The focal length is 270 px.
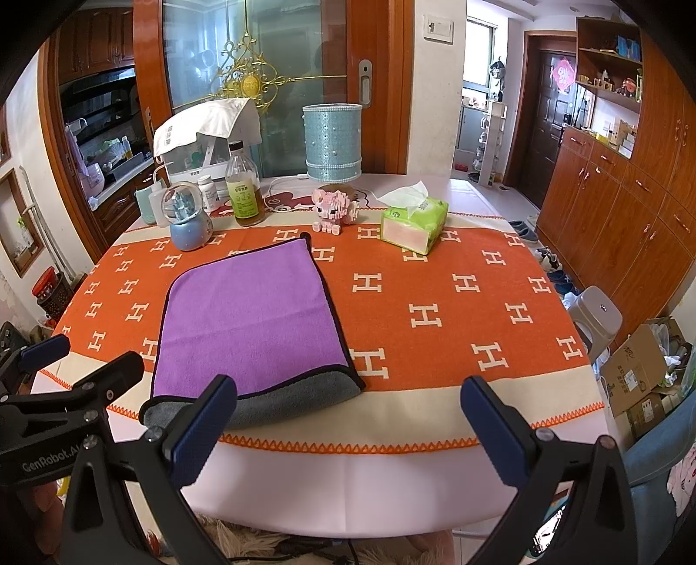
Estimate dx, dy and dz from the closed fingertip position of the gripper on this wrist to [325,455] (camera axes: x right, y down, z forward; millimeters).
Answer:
(-27, 135, 126)

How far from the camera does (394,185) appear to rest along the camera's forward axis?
718mm

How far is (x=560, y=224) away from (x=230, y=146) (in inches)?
87.02

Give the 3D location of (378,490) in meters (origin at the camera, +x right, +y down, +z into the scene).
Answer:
(0.031, 0.202, 0.227)

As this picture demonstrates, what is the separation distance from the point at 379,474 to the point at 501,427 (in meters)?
0.217

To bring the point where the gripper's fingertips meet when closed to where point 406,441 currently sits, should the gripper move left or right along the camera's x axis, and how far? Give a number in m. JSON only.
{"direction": "right", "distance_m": 0.063}

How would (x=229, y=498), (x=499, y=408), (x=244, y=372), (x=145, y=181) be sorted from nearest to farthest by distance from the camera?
(x=499, y=408) → (x=229, y=498) → (x=244, y=372) → (x=145, y=181)

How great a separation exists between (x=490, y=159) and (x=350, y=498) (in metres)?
3.299

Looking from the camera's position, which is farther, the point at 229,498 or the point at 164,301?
the point at 164,301

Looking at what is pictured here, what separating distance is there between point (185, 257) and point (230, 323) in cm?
25.7

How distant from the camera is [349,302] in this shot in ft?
1.338

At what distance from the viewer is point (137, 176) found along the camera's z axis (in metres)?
1.265

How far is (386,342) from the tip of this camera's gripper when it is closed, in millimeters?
234

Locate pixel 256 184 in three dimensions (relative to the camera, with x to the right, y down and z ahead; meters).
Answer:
(-0.202, -0.251, 0.519)

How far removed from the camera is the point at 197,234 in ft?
1.628

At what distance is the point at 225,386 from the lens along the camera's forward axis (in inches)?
4.00

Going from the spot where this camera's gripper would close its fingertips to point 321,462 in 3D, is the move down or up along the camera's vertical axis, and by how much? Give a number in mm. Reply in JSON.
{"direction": "down", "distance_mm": 141}

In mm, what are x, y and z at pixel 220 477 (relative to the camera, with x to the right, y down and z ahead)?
(-147, 204, 227)

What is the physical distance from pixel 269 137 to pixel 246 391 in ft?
2.586

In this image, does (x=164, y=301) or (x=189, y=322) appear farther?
(x=164, y=301)

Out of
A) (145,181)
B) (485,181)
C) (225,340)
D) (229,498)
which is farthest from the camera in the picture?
(485,181)

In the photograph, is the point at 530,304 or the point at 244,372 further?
the point at 530,304

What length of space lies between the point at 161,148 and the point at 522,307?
96.9cm

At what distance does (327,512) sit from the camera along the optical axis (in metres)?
0.210

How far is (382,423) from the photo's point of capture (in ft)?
0.921

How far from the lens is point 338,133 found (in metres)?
0.492

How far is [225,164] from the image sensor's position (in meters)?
0.615
